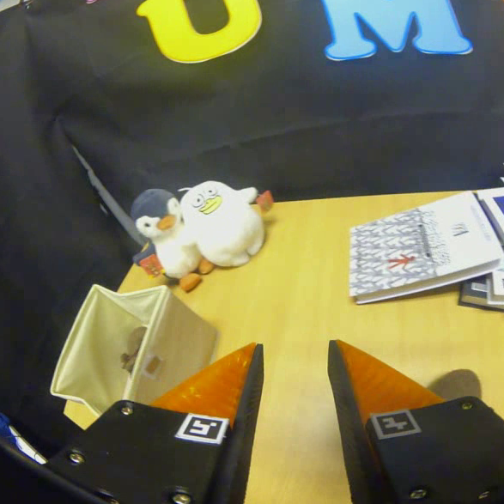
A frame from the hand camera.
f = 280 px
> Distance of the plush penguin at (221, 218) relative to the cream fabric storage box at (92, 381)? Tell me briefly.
I'd say 17.1 in.
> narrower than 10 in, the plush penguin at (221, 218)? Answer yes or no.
Yes.
